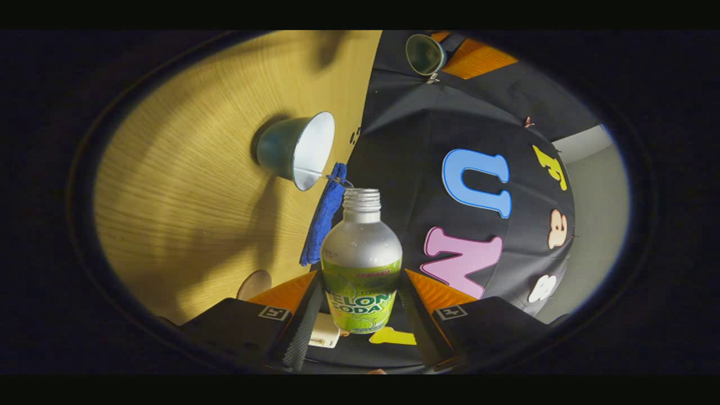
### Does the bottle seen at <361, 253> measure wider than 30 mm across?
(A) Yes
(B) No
A

